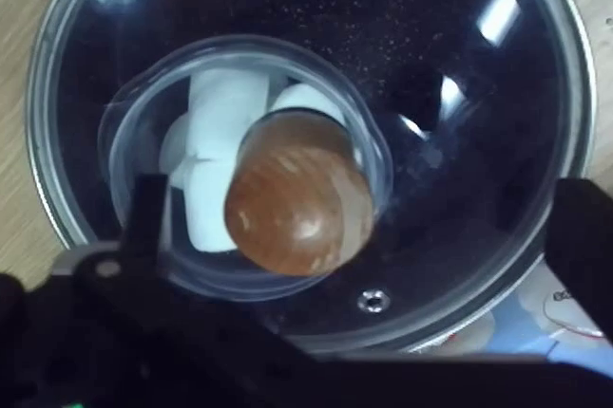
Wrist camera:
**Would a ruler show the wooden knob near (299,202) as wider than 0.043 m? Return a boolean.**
False

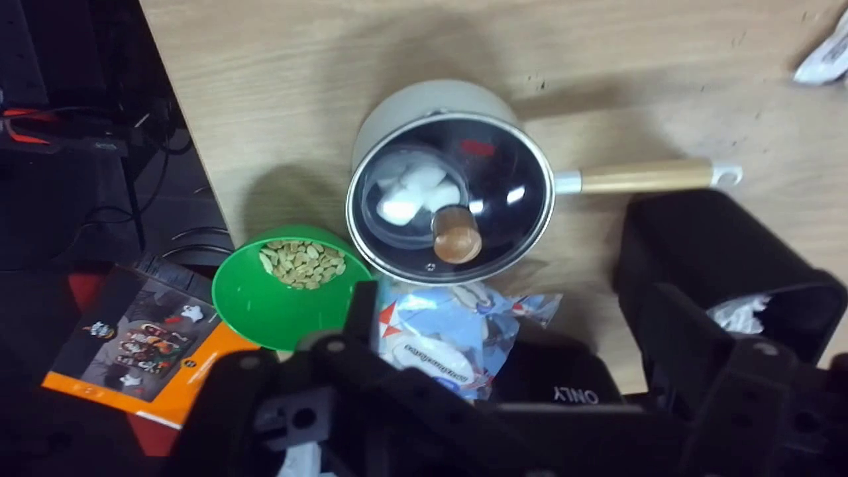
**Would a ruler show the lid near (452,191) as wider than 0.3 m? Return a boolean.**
False

